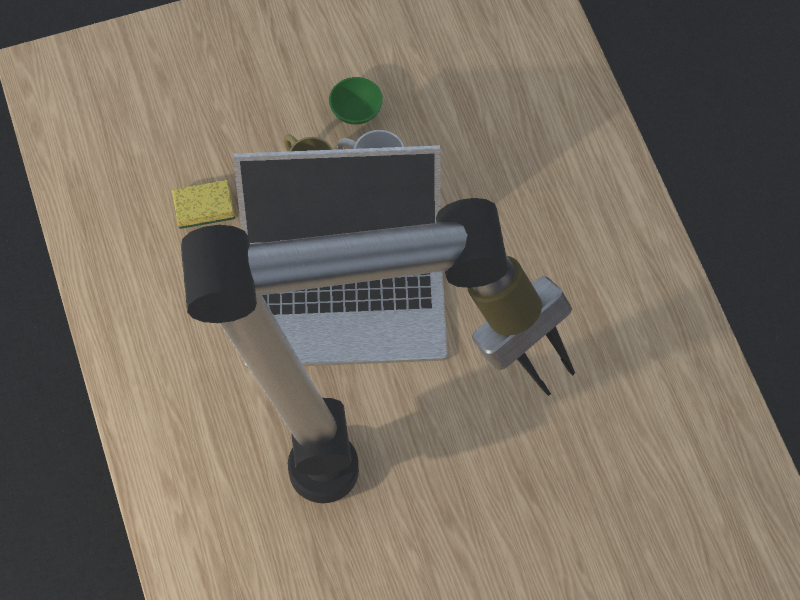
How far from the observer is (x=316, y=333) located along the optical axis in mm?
2631

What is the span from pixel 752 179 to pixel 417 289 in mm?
1164

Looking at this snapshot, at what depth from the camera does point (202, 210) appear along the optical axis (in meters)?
2.707

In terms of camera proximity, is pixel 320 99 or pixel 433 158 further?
pixel 320 99

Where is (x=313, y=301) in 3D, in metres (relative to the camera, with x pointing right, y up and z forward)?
(-0.130, -0.002, 2.654)

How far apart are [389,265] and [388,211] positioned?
1.967ft

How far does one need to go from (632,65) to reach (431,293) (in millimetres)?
1225

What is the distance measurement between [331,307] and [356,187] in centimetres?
18.5

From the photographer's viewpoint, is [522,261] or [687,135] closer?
[522,261]

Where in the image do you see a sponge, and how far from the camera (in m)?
(203, 204), 2.712 m

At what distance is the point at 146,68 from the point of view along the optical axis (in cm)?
285.7

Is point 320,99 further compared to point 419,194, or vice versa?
point 320,99

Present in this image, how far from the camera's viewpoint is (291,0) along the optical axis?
2.916 m

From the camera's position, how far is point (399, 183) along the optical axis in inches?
102.92

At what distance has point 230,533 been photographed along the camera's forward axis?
250.5 centimetres

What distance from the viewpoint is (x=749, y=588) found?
8.092ft

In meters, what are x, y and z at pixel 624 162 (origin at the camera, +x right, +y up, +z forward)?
(0.353, 0.216, 2.775)

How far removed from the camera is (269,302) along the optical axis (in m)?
2.654
